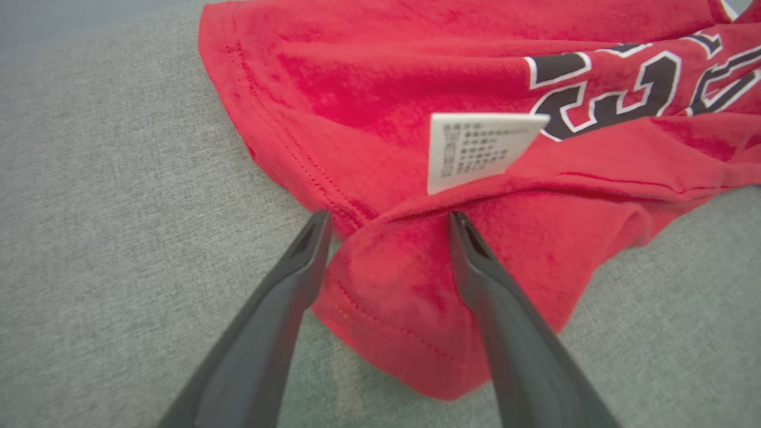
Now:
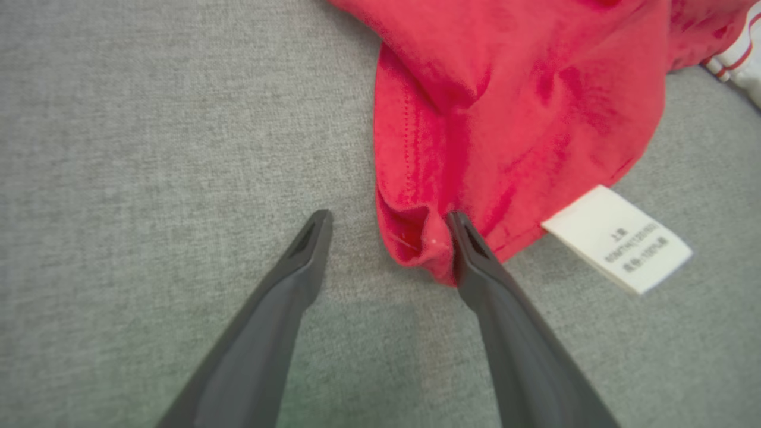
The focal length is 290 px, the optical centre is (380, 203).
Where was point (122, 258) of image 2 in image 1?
out of view
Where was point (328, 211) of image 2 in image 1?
moved
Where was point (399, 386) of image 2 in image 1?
out of view
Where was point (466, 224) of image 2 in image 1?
on the gripper
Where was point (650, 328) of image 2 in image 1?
out of view
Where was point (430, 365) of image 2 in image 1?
out of view
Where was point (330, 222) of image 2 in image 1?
moved
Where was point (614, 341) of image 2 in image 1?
out of view
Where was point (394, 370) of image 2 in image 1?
out of view
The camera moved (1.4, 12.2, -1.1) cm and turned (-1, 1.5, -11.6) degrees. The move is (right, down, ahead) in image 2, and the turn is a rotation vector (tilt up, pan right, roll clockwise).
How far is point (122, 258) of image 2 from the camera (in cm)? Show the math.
Same point in image 1: out of view, so can't triangulate
Depth ≈ 8.0 cm
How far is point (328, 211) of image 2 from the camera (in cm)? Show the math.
Same point in image 1: it moved, so can't triangulate
Depth ≈ 9.4 cm
